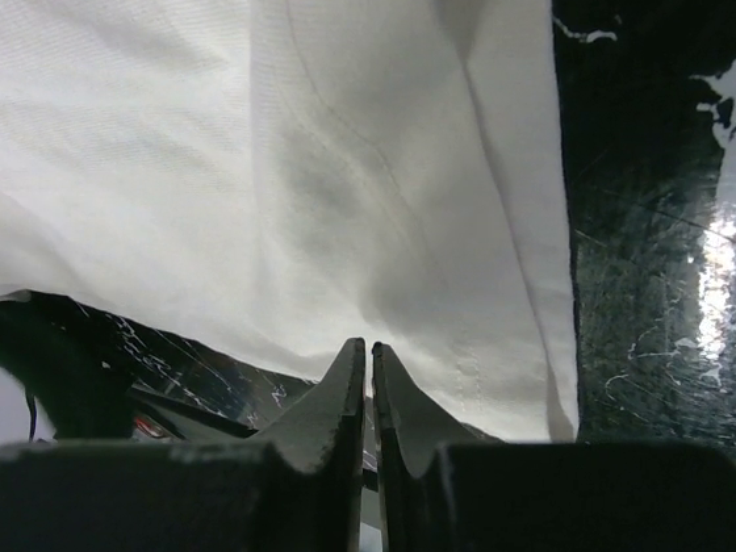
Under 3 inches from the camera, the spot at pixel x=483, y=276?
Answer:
No.
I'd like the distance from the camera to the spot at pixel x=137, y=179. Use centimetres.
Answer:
Depth: 15 centimetres.
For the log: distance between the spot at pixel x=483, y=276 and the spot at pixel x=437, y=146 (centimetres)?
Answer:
approx 3 centimetres
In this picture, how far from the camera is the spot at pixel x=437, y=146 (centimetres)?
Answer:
9 centimetres.
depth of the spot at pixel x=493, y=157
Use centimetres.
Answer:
Around 9 centimetres.
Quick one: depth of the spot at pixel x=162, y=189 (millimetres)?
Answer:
Its depth is about 148 millimetres.
